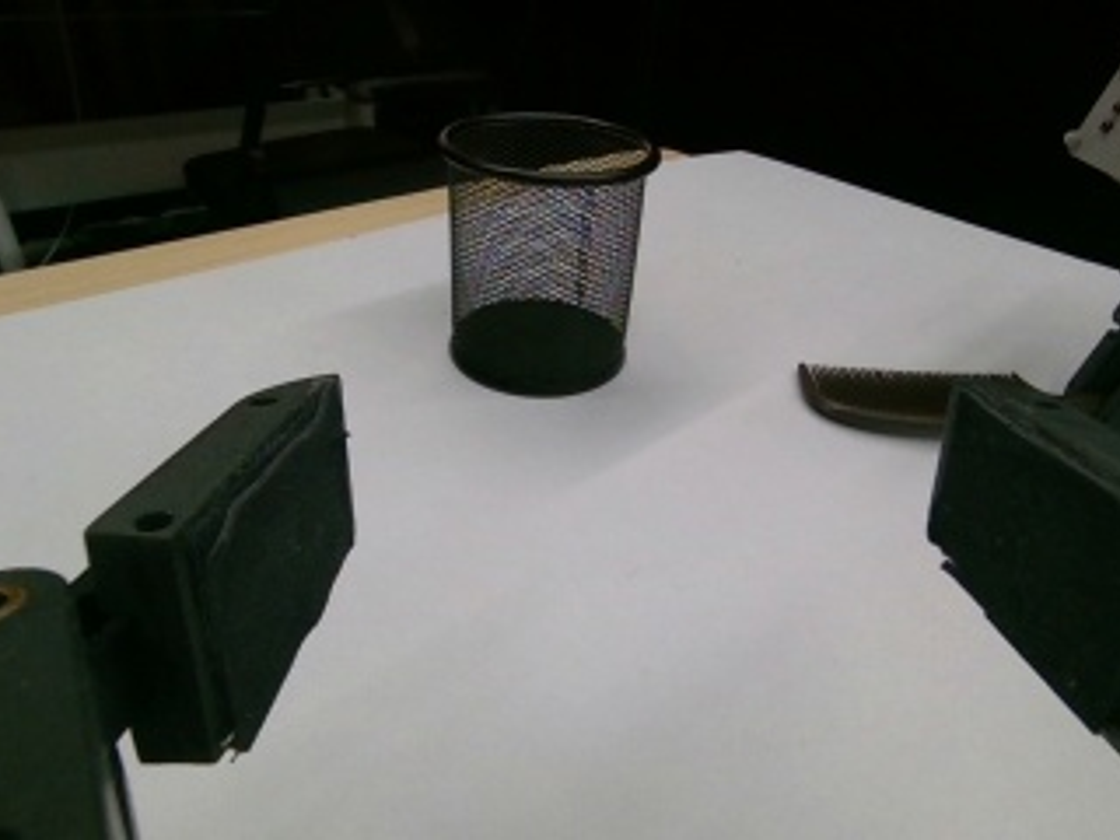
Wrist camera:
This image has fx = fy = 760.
Does the left side of the frame lie nearer to the comb at (x=883, y=397) than the right side does?
no
If the photo were a map with north at the top, would the cup at (x=540, y=246) be north of the comb at (x=883, y=397)?
yes
Knock the cup at (x=540, y=246) into the comb at (x=883, y=397): which way does the comb at (x=883, y=397) go on camera, left or right?
right
